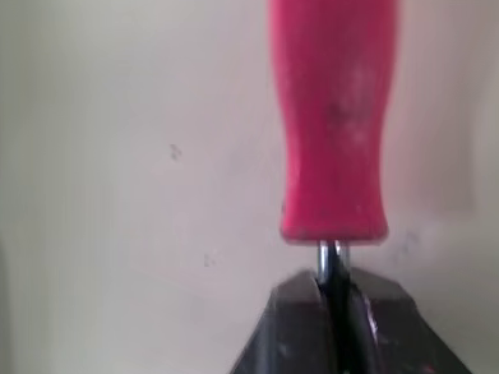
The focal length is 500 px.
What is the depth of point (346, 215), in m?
0.083
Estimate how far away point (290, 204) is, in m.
0.085
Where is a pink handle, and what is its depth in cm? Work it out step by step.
Location: (332, 0)
Endpoints: (278, 90), (388, 90)
Size in pixels = 388 - 278 = 110 px
Actual size: about 1.8 cm
Distance from the camera = focal length * actual size / size in pixels = 500 * 1.8 / 110 = 8.2 cm
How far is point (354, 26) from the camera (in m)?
0.077
